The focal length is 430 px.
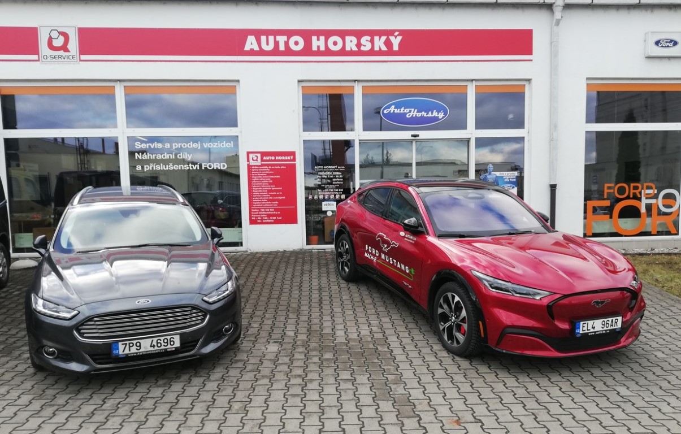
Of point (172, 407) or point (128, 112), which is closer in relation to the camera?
point (172, 407)

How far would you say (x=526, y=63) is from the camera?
916cm

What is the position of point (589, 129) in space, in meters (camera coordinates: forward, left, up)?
(9.31, -5.43, 1.91)

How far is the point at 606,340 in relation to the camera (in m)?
3.59

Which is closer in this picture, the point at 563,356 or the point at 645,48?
the point at 563,356

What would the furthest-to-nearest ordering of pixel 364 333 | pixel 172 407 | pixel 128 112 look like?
pixel 128 112
pixel 364 333
pixel 172 407

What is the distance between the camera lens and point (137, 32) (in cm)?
851

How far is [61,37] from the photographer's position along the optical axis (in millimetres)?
8383

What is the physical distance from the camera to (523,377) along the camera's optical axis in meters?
3.67

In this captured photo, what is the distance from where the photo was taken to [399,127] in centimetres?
925

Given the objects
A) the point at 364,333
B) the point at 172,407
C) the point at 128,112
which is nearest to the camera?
the point at 172,407

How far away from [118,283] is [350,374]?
6.95 ft

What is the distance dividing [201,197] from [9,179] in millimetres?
3803

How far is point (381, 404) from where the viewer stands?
10.7 ft

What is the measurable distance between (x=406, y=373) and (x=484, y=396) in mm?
682

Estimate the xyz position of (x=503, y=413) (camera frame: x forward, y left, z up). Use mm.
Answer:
(3111, -1188, -1437)

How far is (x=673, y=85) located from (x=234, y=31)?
962cm

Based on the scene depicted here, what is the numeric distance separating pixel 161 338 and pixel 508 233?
3.52 metres

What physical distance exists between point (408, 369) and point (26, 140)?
895 centimetres

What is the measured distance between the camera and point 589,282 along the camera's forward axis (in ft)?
11.6

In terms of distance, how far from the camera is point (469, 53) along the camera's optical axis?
29.8 feet

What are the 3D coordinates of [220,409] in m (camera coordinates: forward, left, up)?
(3.21, 0.91, -1.45)
